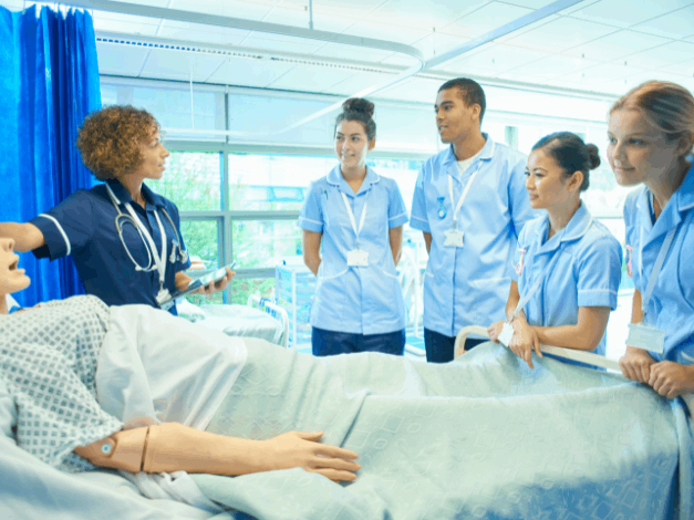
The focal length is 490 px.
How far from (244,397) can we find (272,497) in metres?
0.31

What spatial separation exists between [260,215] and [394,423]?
4419 mm

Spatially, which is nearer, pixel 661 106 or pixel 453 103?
pixel 661 106

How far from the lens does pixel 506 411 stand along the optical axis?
1157mm

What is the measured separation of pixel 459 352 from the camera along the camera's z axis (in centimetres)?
182

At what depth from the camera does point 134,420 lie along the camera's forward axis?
1019 mm

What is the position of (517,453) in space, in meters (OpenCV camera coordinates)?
(0.37, 0.42, 1.08)

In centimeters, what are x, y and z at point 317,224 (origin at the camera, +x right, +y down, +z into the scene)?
(-14, -16, 225)

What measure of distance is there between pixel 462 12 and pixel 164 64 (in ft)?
8.29

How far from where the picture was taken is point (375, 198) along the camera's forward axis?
86.8 inches

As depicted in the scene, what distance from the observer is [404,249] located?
4.98 metres

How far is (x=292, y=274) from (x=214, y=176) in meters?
1.76

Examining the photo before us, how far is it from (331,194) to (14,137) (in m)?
1.20

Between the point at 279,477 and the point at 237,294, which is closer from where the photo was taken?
the point at 279,477

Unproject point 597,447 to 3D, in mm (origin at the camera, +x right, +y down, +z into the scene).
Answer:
(557, 418, 1119)

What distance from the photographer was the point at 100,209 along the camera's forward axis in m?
1.49

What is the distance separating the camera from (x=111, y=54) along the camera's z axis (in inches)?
156

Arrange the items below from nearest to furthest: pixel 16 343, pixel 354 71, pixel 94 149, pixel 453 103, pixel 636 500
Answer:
1. pixel 16 343
2. pixel 636 500
3. pixel 94 149
4. pixel 453 103
5. pixel 354 71

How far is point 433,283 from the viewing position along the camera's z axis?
6.78 ft

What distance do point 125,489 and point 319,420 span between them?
42 cm

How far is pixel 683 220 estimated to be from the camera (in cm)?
117

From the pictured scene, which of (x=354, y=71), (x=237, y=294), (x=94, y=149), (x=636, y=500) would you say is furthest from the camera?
(x=237, y=294)

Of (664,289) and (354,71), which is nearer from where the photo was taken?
(664,289)
